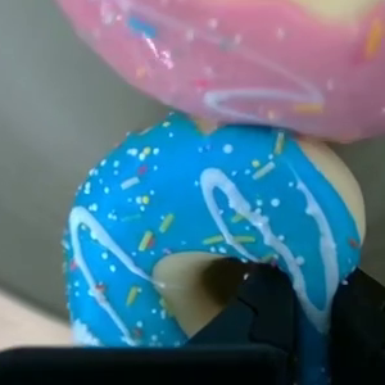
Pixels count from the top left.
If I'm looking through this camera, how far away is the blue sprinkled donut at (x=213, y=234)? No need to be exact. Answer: ~8 centimetres
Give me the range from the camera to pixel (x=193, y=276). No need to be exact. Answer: ~9 centimetres
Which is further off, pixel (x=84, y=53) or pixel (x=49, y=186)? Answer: Pixel (x=49, y=186)
